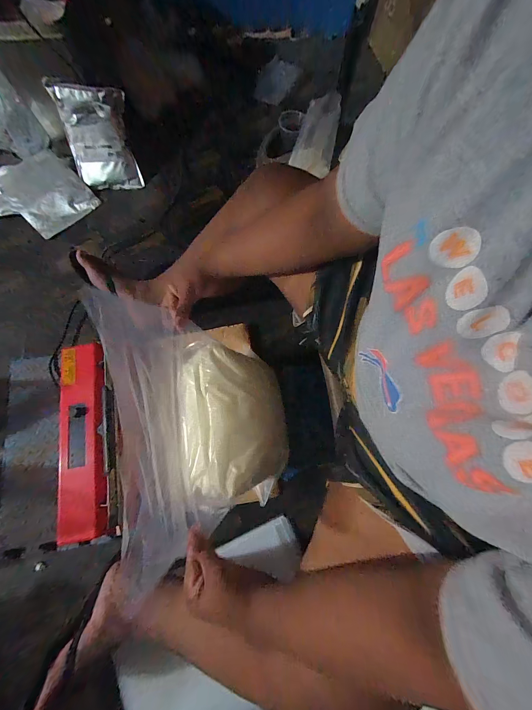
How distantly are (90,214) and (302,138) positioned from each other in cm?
69.5

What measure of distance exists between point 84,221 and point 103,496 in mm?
812

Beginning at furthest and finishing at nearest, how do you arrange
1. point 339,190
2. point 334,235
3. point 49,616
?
point 49,616 → point 334,235 → point 339,190

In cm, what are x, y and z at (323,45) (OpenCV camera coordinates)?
(19.5, -105.2, 91.8)

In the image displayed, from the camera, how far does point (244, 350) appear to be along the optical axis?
0.736 metres

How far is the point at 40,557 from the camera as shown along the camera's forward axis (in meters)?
0.616

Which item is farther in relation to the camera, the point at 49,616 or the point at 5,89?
the point at 5,89

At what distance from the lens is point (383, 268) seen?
0.272m

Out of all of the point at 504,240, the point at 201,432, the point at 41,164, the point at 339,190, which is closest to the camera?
the point at 504,240

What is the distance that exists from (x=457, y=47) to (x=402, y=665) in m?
0.476

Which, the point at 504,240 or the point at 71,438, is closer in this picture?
the point at 504,240

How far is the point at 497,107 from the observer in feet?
0.501

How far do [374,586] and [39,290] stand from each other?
103.8 cm

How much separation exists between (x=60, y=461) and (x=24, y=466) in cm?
16.8

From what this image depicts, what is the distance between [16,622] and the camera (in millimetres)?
592

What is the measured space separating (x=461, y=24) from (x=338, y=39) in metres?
1.092

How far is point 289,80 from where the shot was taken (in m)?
1.010

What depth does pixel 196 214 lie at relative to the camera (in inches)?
35.62

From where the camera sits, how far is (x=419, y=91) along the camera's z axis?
0.183m

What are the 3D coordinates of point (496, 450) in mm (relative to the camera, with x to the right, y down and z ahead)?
(157, 65, 184)

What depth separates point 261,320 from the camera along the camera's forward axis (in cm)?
77.0

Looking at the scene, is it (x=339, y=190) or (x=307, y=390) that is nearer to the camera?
(x=339, y=190)

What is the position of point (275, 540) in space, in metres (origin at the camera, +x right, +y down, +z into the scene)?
(0.023, 0.437, 0.635)
